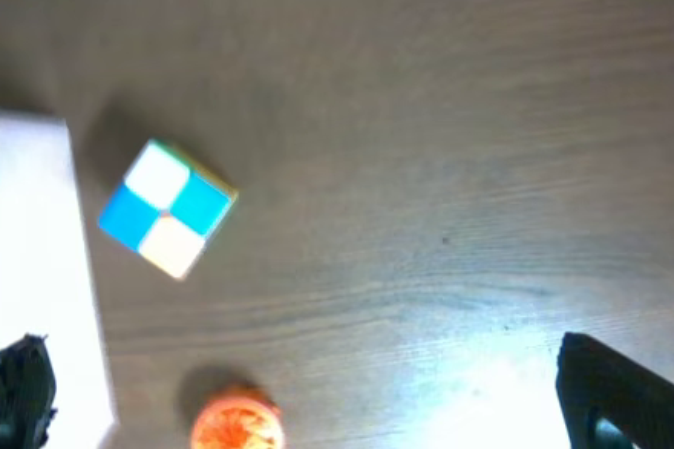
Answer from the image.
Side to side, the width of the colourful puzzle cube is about 2.0 in.
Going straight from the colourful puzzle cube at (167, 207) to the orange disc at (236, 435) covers 5.6 in.
